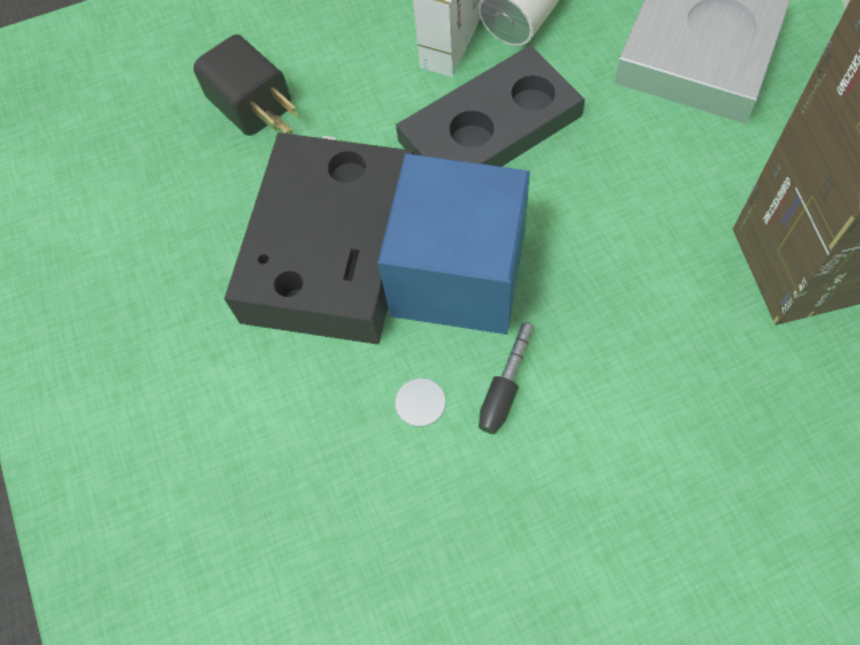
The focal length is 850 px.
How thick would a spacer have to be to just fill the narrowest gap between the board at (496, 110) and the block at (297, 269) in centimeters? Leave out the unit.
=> 0.6
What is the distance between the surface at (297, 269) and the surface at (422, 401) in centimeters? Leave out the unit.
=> 8.0
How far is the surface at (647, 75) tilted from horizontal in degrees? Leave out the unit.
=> 90
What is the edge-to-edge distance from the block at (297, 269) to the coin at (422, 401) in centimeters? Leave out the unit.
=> 2.3
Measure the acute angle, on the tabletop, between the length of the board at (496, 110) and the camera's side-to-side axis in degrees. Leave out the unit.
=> 35
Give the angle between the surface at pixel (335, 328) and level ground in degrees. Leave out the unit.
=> 90
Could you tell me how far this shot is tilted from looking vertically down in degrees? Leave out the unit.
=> 25
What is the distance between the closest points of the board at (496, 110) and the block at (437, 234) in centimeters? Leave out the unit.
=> 1.3
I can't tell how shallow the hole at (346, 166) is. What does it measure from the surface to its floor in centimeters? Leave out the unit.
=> 1.0
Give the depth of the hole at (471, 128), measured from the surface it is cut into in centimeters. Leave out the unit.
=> 1.2
